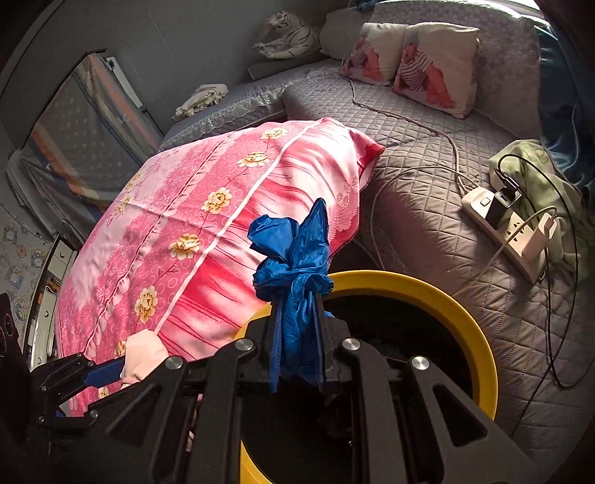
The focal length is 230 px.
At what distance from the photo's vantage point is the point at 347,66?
93.5cm

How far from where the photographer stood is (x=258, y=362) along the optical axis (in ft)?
0.24

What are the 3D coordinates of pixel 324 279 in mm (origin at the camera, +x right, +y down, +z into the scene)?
(14, 19, 116)

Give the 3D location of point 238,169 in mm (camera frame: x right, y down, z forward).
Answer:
(-92, -114, 336)

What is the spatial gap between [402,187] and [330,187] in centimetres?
17.2

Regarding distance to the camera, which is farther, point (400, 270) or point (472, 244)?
point (400, 270)

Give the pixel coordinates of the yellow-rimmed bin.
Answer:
(465, 309)

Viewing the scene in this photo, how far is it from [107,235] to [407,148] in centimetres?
80.2

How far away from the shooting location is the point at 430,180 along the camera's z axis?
391 mm

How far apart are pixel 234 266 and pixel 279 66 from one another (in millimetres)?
2020

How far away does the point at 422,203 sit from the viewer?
1.215 ft

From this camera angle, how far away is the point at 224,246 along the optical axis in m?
0.26

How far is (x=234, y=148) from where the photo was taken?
1.301ft

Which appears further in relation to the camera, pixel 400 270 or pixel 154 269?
pixel 400 270

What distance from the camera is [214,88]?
58.44 inches

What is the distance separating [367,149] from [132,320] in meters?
0.51

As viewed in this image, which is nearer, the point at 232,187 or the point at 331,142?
the point at 232,187

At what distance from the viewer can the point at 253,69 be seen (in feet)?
5.15
